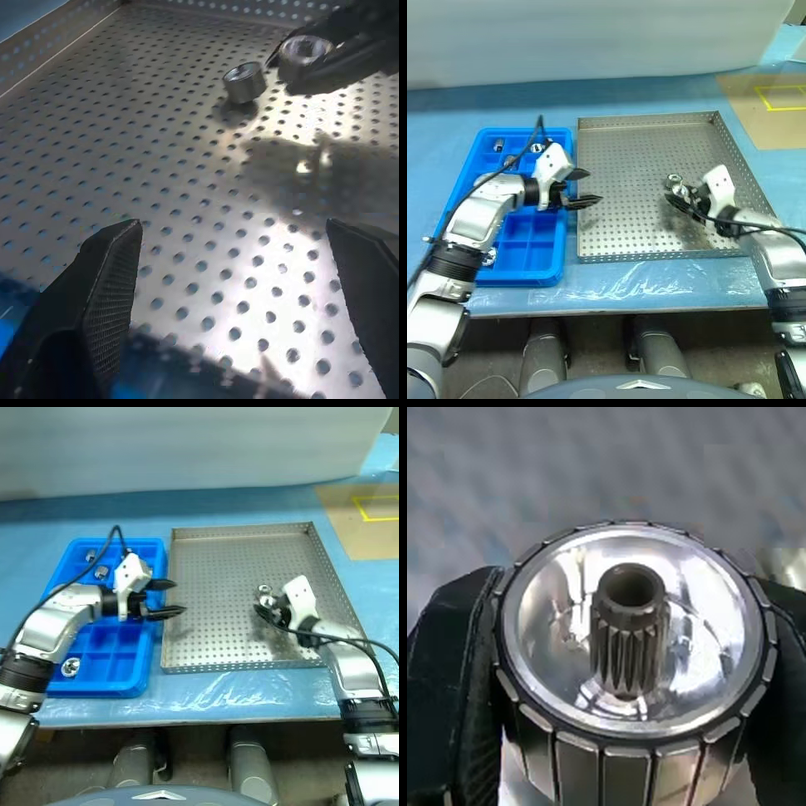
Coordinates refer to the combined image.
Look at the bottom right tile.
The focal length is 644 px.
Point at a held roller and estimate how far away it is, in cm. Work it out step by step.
Location: (629, 677)
Opposite edges: (497, 673), (771, 673)
Span in the image = 771 - 497 = 274 px
True span ≈ 3.3 cm
Depth = focal length · true span / span in the image = 644 · 3.3 / 274 = 7.8 cm
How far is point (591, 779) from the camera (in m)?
0.076
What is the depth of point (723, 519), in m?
0.180
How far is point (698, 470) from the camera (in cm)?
19.2
